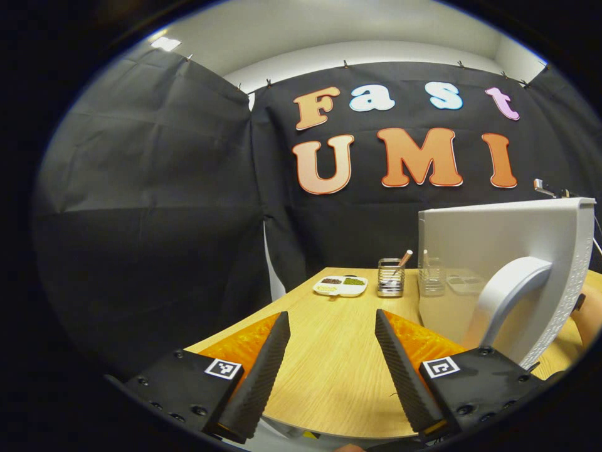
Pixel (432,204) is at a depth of 28.5 inches.
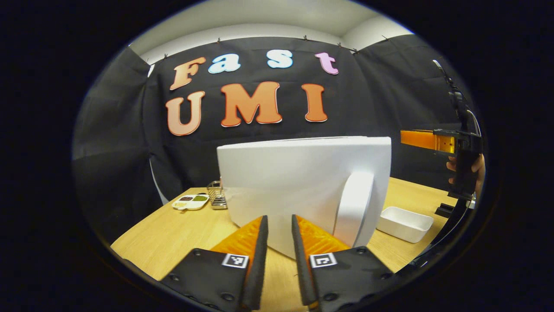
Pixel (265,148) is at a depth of 7.8 inches.
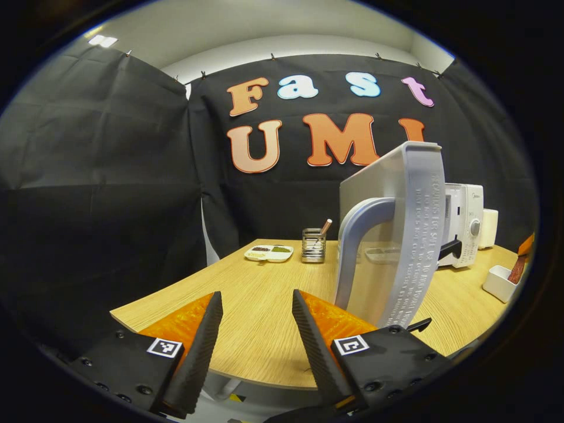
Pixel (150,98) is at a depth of 26.0 inches.
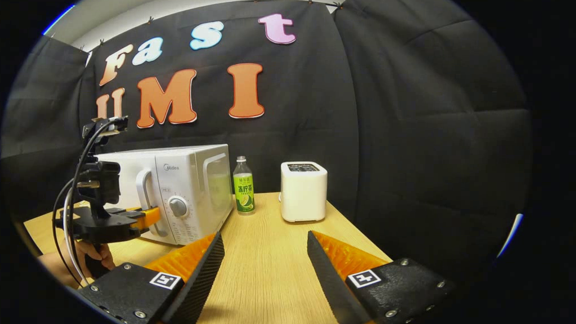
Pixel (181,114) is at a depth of 26.1 inches.
